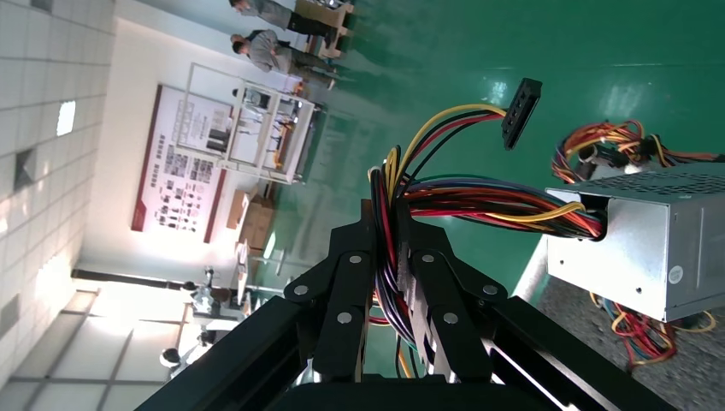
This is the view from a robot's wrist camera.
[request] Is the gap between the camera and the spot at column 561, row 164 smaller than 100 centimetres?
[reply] Yep
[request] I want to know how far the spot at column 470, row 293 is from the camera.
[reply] About 11.0 centimetres from the camera.
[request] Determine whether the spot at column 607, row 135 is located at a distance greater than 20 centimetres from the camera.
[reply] Yep
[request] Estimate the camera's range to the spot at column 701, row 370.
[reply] I'd estimate 42.6 centimetres.
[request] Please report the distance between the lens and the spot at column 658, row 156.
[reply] Estimated at 43.6 centimetres.
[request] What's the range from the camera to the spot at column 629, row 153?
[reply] That's 45.9 centimetres.
